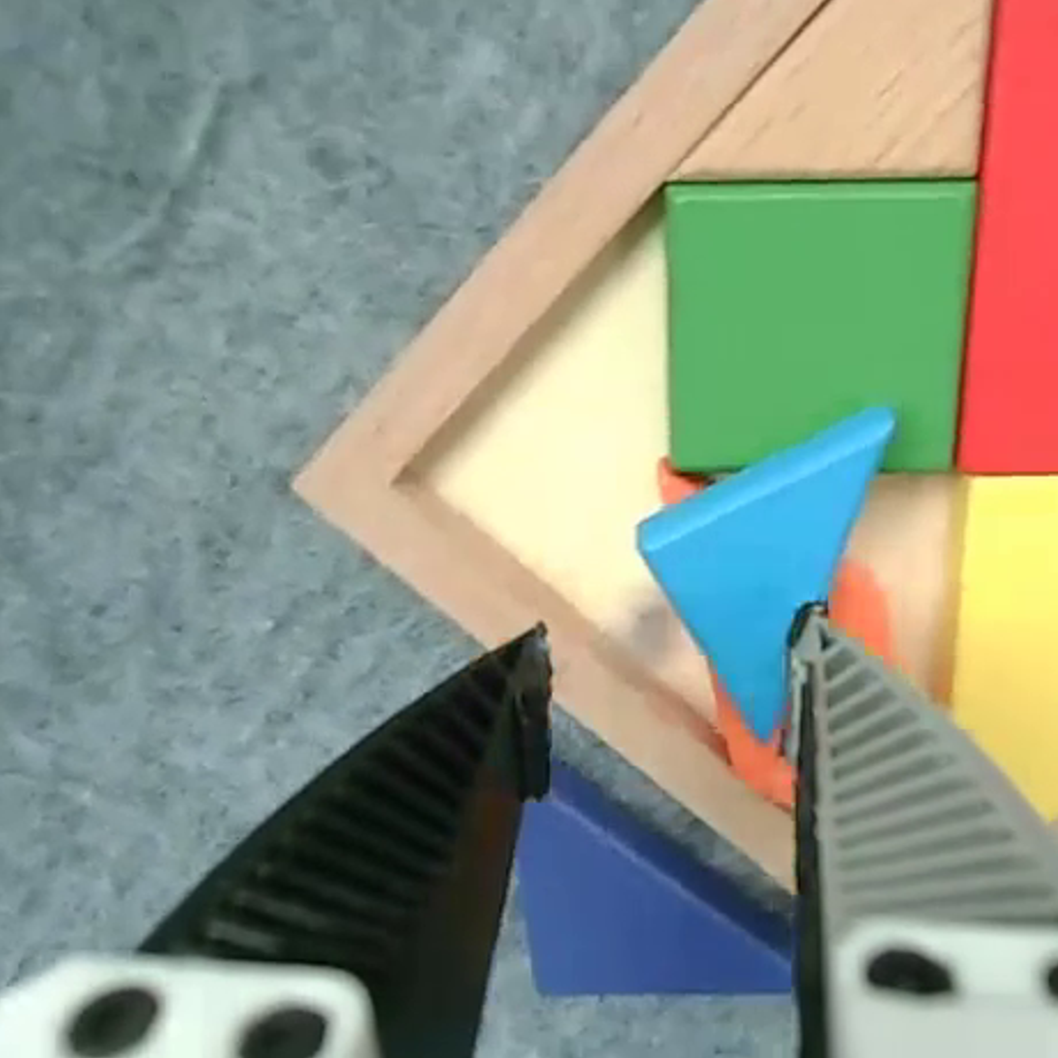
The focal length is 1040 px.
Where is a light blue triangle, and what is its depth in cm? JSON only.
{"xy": [769, 560], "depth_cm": 12.5}
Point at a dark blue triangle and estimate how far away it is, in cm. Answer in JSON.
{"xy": [642, 902], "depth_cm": 16.0}
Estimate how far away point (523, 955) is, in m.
0.18
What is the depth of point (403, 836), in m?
0.09
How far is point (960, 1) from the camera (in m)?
0.11
